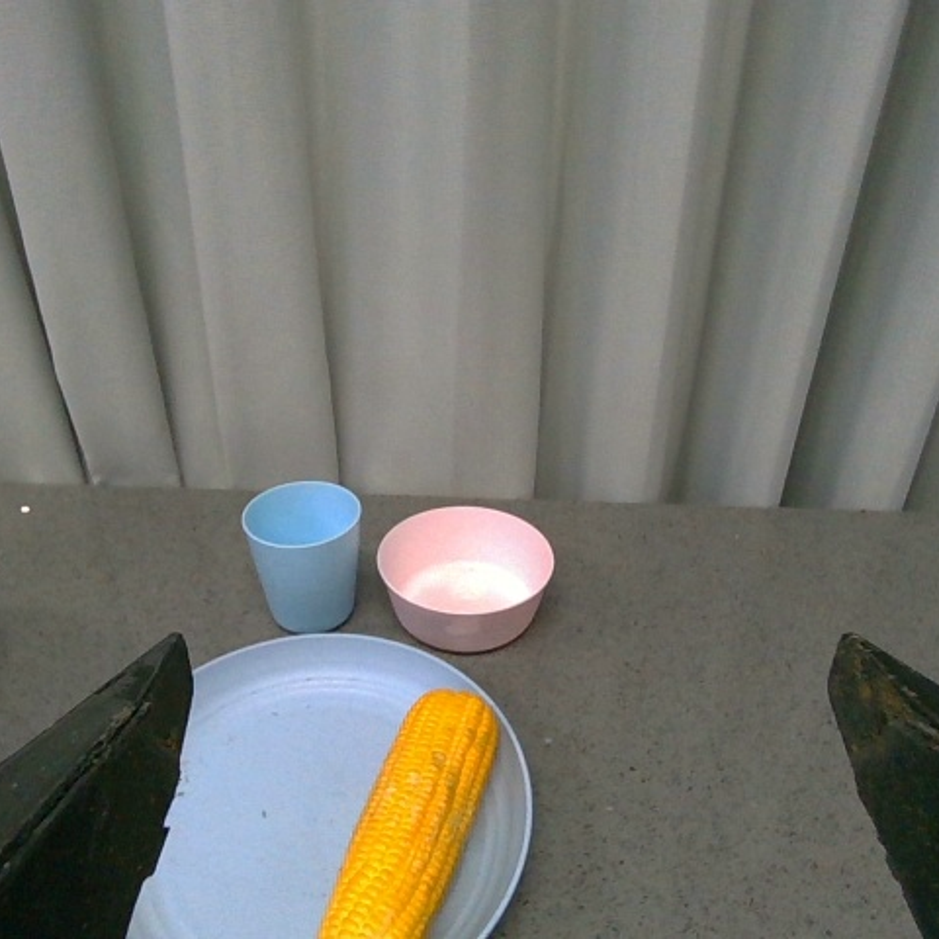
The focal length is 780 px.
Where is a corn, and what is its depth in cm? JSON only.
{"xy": [415, 822], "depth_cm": 34.9}
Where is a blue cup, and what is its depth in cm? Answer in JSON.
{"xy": [302, 527], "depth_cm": 55.0}
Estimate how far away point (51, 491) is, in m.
0.692
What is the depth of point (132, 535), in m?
0.634
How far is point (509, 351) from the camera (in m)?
0.616
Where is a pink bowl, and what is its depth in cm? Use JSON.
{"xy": [462, 568], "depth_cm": 58.6}
